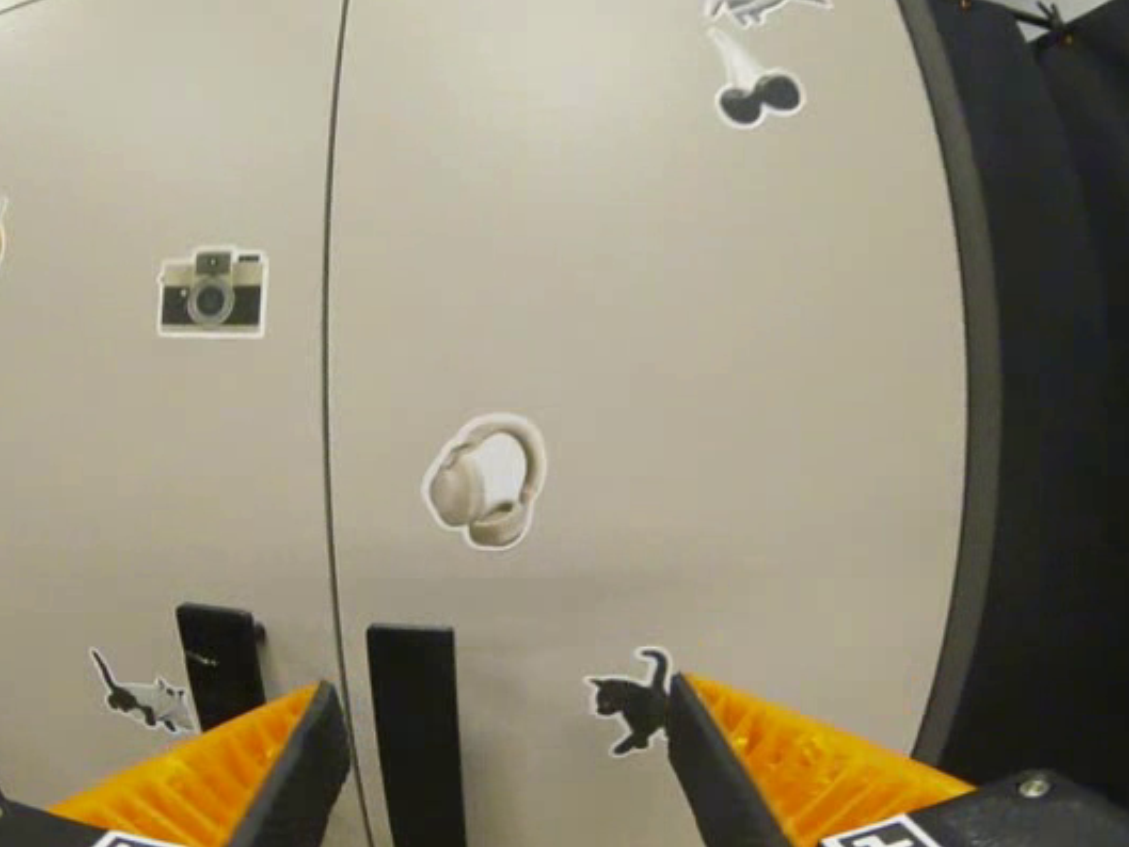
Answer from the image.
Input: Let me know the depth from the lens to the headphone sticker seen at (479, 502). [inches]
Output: 9.8 in.
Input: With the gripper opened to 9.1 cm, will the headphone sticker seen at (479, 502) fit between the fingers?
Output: Yes.
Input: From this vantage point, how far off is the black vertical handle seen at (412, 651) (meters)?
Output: 0.226 m.
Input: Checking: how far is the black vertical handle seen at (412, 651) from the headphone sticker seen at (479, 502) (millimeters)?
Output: 68 mm.
